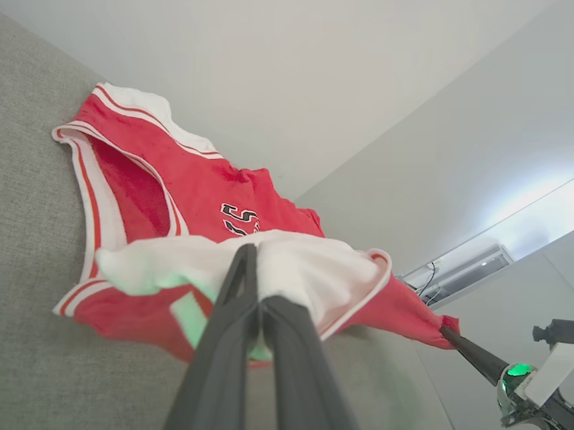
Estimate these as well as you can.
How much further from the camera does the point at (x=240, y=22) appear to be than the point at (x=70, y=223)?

34.3 cm

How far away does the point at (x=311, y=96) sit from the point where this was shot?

68.0 cm

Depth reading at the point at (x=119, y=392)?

16.4 cm

